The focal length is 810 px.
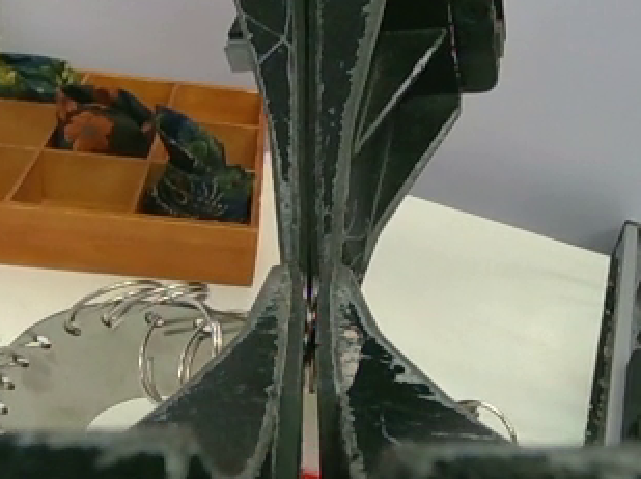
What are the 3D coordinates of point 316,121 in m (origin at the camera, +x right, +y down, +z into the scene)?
(-0.001, -0.025, 0.168)

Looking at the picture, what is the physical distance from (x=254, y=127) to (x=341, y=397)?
633 mm

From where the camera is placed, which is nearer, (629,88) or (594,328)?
(594,328)

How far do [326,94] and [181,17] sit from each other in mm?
701

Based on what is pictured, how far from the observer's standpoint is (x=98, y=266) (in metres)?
0.575

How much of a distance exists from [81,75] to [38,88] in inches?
2.25

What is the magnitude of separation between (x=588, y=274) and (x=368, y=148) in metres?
0.526

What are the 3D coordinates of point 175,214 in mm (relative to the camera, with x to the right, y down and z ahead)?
(-104, -19, 583)

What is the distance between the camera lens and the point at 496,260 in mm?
670

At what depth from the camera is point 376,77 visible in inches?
7.52

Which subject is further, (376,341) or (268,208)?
(268,208)

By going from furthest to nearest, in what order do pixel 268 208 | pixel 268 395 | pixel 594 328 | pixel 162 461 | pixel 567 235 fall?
pixel 567 235 > pixel 268 208 > pixel 594 328 > pixel 268 395 > pixel 162 461

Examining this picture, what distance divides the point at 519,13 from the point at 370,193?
570 millimetres

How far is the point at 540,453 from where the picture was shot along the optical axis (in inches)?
1.35

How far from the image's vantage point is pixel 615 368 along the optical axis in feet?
1.858

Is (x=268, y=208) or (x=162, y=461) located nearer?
(x=162, y=461)

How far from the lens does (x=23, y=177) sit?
587mm

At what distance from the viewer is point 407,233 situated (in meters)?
0.688

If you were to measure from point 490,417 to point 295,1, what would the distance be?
0.392m

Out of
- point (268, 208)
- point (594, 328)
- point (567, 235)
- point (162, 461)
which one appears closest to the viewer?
point (162, 461)

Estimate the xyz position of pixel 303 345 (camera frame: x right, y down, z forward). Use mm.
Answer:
(-2, 14, 107)

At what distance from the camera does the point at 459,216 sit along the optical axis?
727 mm

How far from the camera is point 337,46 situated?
16.5 centimetres
